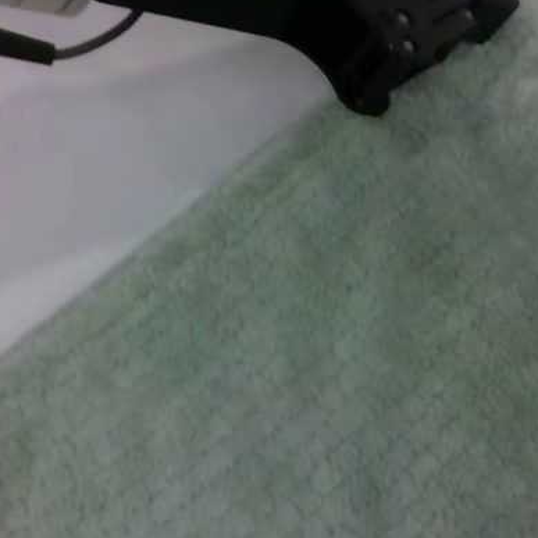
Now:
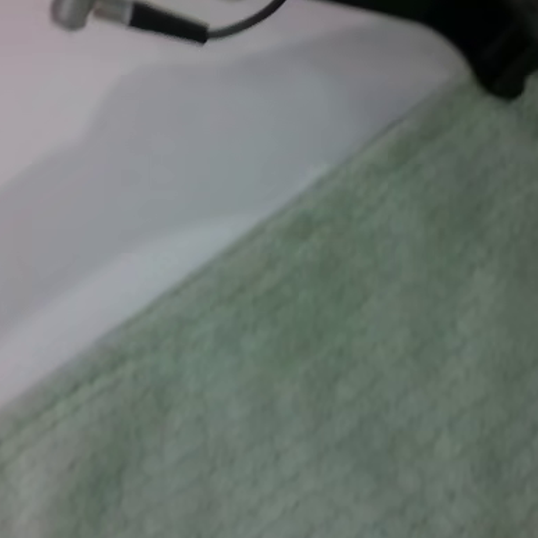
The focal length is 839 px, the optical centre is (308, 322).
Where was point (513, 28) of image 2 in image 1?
[374, 40]
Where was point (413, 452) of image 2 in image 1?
[291, 487]
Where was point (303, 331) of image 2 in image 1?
[176, 364]
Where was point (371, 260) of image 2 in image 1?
[246, 286]
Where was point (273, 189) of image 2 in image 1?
[146, 215]
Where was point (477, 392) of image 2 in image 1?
[355, 420]
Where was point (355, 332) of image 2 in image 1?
[230, 363]
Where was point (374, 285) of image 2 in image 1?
[249, 312]
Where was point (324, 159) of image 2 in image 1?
[199, 181]
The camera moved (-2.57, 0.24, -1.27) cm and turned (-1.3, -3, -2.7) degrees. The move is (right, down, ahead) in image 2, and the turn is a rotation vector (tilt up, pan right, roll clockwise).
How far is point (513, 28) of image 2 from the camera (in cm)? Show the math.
Same point in image 1: (374, 40)
Lens distortion: small
Corrected for the turn = (374, 40) rotated by (1.3, 3, 2.7) degrees = (433, 21)
Disparity in x = 433 - 513 = -80 px
Pixels from centre = 433 - 308 = 125 px
Depth = (focal length * move right - pixels from centre * move ahead) / disparity = (839 * (-2.57) - 125 * (-1.27)) / (-80) = (-2156.23 - (-158.75)) / (-80) = -1997.48 / (-80) = 25.0 cm
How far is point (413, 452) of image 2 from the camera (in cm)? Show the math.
Same point in image 1: (291, 487)
Lens distortion: small
Corrected for the turn = (291, 487) rotated by (1.3, 3, 2.7) degrees = (328, 467)
Disparity in x = 328 - 413 = -85 px
Pixels from centre = 328 - 308 = 20 px
Depth = (focal length * move right - pixels from centre * move ahead) / disparity = (839 * (-2.57) - 20 * (-1.27)) / (-85) = (-2156.23 - (-25.4)) / (-85) = -2130.83 / (-85) = 25.1 cm
